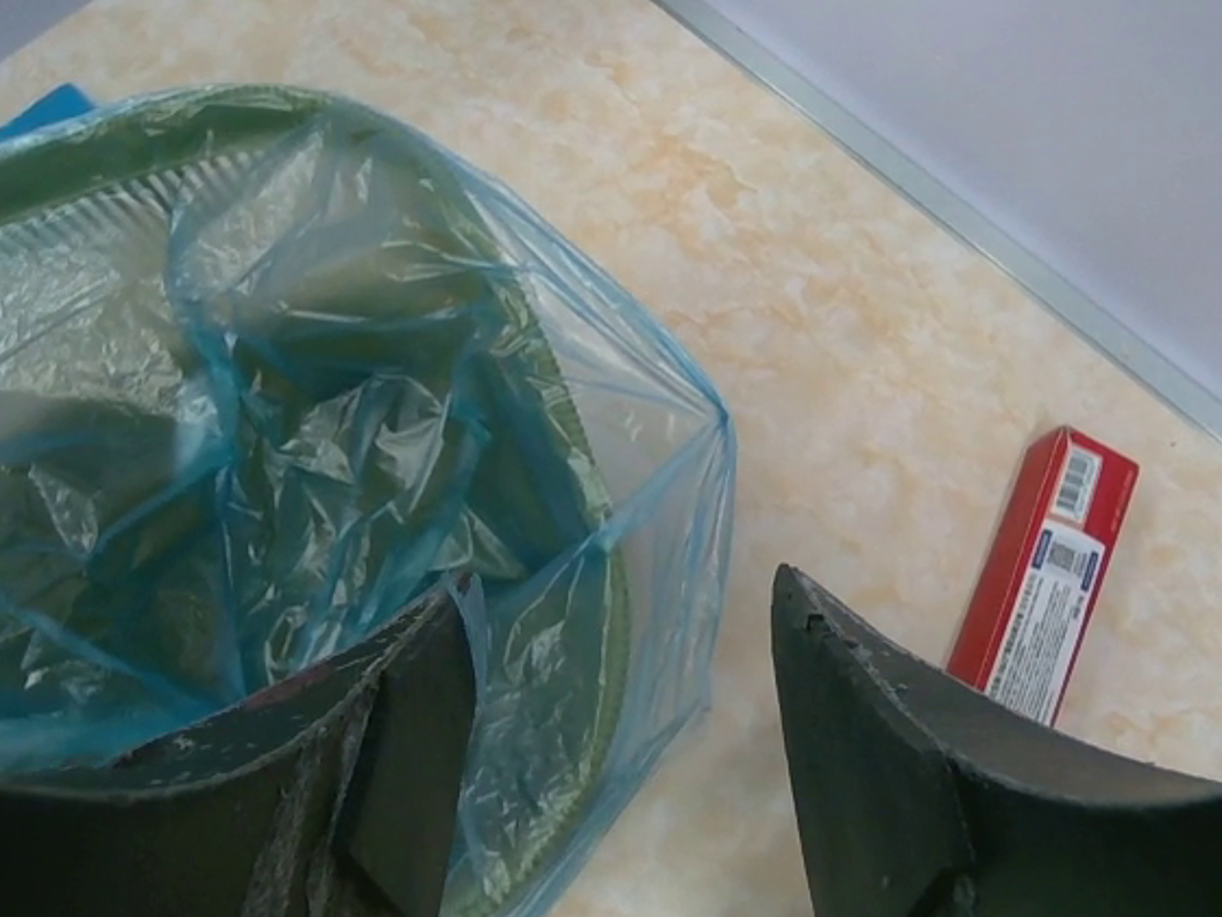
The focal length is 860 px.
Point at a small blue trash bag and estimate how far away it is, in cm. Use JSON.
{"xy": [284, 373], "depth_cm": 27.1}
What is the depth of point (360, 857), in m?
0.081
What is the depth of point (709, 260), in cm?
56.6
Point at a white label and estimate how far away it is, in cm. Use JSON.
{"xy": [1044, 628], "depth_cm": 44.0}
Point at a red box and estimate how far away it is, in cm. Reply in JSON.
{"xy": [1068, 504], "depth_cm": 46.4}
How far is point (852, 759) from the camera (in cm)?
9.4
